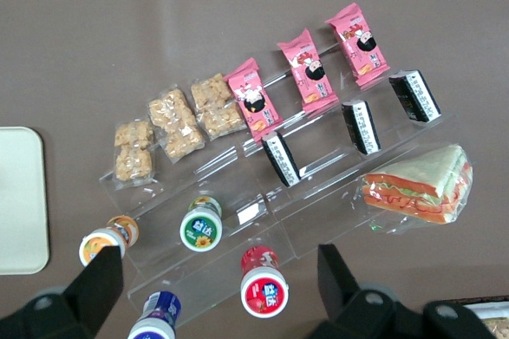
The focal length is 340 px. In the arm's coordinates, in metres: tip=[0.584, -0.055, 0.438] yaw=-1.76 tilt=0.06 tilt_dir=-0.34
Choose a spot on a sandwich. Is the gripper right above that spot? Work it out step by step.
Sandwich: at (426, 186)
Where the gripper would land: (237, 146)
Offset right in the image: about 0.210 m
Offset up in the image: about -0.023 m
Image right, in the arm's axes = (cos(yaw), sin(yaw)) = (cos(-1.76), sin(-1.76)) = (-0.188, -0.982)
Image up, in the arm's axes = (-sin(yaw), cos(yaw)) = (0.982, -0.188)
Move = offset right * image right + offset up * image up = 0.210 * (-0.188, -0.982) + (-0.023) * (0.982, -0.188) = (-0.062, -0.202) m
Goal = tip + move = (0.584, -0.055) + (-0.062, -0.202) = (0.522, -0.257) m
Distance to move = sqrt((-0.062)^2 + (-0.202)^2) = 0.211 m
Lined up (within 0.02 m)? 0.211 >= 0.02, so no
